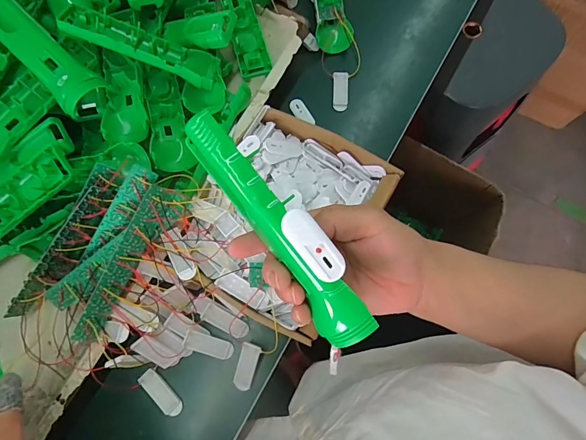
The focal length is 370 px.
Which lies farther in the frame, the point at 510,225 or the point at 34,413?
the point at 510,225

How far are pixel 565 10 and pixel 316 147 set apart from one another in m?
0.77

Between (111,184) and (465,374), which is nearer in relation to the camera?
(465,374)

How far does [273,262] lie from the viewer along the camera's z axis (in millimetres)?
239

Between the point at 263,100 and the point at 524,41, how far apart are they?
0.54 metres

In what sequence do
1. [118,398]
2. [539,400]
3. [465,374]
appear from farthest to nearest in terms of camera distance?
[118,398] > [465,374] > [539,400]

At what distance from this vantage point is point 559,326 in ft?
0.86

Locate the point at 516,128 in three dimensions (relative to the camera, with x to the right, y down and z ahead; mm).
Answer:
(686, -280, 1152)

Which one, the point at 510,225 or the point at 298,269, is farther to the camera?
the point at 510,225

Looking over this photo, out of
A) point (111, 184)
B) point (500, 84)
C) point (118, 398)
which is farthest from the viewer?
point (500, 84)

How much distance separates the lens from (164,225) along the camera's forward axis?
0.39m

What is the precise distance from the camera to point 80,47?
39.4 centimetres

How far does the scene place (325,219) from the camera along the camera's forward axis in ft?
0.80

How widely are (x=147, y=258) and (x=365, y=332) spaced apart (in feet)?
0.85

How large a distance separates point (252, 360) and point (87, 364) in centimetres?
16.7

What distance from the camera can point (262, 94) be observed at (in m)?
0.45

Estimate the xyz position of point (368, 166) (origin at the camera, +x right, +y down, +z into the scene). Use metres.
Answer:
(0.088, -0.062, 0.436)

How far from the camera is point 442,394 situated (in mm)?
253

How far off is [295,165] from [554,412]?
326 millimetres

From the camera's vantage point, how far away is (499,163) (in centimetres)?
114.5

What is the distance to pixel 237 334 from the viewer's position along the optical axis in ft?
1.42

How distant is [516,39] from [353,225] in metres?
0.66

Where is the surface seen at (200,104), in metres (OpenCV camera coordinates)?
(-0.107, -0.133, 0.432)
